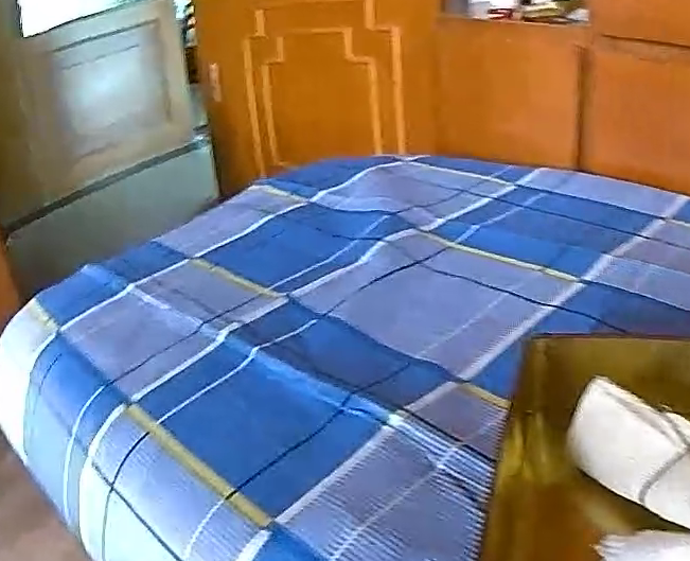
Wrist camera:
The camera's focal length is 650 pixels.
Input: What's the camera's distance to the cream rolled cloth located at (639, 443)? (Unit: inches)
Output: 10.3
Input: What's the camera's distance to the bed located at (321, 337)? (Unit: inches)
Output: 18.0
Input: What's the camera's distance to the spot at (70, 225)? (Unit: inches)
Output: 114.1
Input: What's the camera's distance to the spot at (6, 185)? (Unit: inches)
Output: 115.0
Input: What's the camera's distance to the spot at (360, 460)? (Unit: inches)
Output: 13.3
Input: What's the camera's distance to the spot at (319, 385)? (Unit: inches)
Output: 15.8
